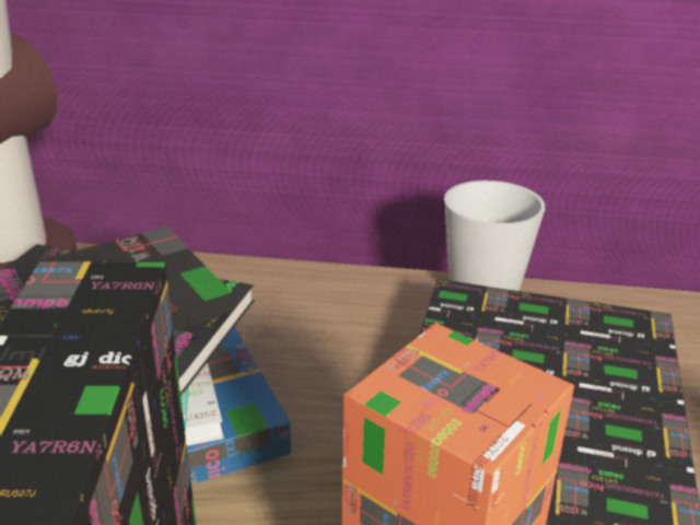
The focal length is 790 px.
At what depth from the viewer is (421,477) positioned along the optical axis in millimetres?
301

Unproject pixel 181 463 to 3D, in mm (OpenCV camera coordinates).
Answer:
(-90, 106, 420)

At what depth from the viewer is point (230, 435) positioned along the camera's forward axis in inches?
20.93

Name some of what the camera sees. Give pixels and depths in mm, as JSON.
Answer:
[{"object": "cup", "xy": [490, 242], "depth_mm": 663}]

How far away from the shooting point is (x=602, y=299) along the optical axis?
29.17 inches

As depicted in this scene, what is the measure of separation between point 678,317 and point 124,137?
0.63m

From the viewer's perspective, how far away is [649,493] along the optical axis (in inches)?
18.15

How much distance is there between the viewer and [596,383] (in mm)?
547

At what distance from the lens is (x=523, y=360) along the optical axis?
22.36 inches

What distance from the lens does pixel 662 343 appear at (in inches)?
23.14

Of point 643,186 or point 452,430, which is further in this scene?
point 643,186

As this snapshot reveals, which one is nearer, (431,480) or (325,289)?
(431,480)

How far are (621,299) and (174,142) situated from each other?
519 millimetres

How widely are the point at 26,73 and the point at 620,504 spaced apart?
560mm

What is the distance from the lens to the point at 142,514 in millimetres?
335

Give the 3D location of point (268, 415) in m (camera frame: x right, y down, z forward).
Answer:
(-0.057, 0.106, 0.550)

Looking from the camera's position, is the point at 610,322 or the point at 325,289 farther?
the point at 325,289

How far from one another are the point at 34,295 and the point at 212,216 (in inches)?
24.22
